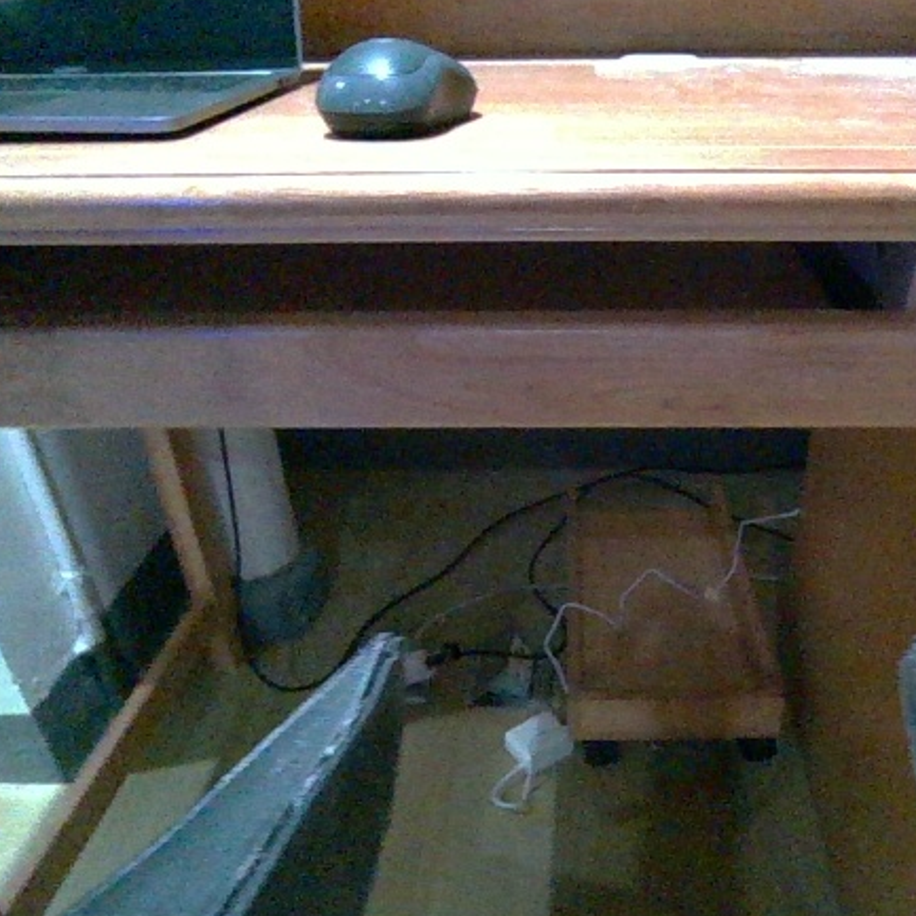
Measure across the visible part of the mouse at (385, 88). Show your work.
Real size: about 7.8 cm
Opposite edges: (316, 88), (477, 88)
Size in pixels = 477 - 316 = 161 px
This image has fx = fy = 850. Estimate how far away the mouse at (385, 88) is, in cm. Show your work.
Distance from the camera = focal length * real size / size in pixels = 850 * 7.8 / 161 = 41.2 cm
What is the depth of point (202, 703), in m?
1.081
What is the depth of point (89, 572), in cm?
94.4
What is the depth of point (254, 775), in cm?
7.5
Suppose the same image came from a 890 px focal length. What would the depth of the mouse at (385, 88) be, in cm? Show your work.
Distance from the camera = focal length * real size / size in pixels = 890 * 7.8 / 161 = 43.1 cm
